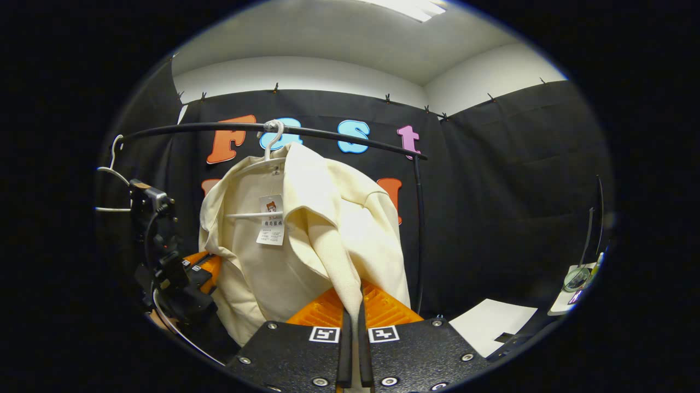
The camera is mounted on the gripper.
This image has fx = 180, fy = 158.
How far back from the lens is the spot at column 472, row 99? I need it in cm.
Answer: roughly 134.9 centimeters
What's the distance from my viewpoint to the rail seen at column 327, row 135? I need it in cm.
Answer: roughly 33.9 centimeters
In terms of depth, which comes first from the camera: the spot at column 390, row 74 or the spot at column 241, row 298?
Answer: the spot at column 241, row 298
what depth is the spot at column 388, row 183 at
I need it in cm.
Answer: roughly 98.6 centimeters
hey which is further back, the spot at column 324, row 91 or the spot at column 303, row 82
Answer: the spot at column 303, row 82
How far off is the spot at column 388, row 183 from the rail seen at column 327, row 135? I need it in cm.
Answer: roughly 70.1 centimeters
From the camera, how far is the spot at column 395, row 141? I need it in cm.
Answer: roughly 103.4 centimeters
